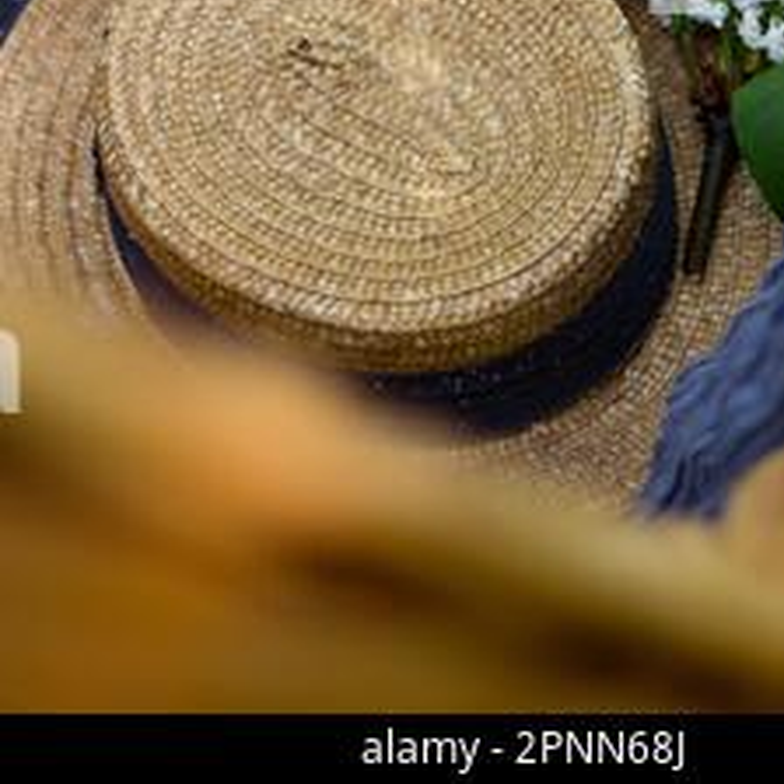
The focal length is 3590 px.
**What's the camera's distance to the woven straw hat crown (inches)? Return JSON.**
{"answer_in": 44.4}

